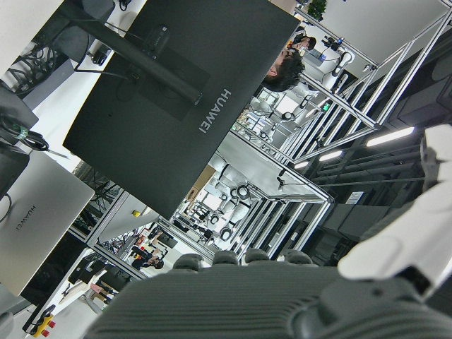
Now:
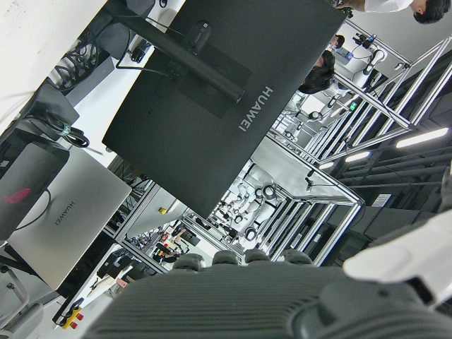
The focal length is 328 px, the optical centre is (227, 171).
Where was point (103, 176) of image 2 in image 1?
[65, 180]
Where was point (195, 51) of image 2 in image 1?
[154, 54]
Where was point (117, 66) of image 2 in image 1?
[76, 69]
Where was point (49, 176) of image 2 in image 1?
[8, 181]
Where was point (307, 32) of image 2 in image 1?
[263, 37]
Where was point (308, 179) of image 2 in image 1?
[279, 178]
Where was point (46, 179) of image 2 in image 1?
[5, 183]
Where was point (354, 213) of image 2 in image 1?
[325, 210]
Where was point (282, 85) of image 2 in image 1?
[241, 87]
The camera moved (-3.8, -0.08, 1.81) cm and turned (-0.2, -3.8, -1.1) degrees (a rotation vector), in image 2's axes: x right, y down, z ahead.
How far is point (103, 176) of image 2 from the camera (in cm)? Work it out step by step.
Same point in image 1: (65, 180)
Lens distortion: small
With the camera's turn undone = (65, 180) rotated by (0.2, 3.8, 1.1) degrees = (91, 176)
Shift in x = 91 - 103 = -12 px
Pixels from centre = 91 - 227 = -136 px
Depth = (focal length * move right - pixels from centre * move ahead) / shift = (328 * (-3.8) - (-136) * 1.81) / (-12) = (-1246.4 - (-246.16)) / (-12) = -1000.24 / (-12) = 83.4 cm
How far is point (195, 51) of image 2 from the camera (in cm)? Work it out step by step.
Same point in image 1: (154, 54)
Lens distortion: small
With the camera's turn undone = (154, 54) rotated by (0.2, 3.8, 1.1) degrees = (179, 53)
Shift in x = 179 - 195 = -16 px
Pixels from centre = 179 - 227 = -48 px
Depth = (focal length * move right - pixels from centre * move ahead) / shift = (328 * (-3.8) - (-48) * 1.81) / (-16) = (-1246.4 - (-86.88)) / (-16) = -1159.52 / (-16) = 72.5 cm
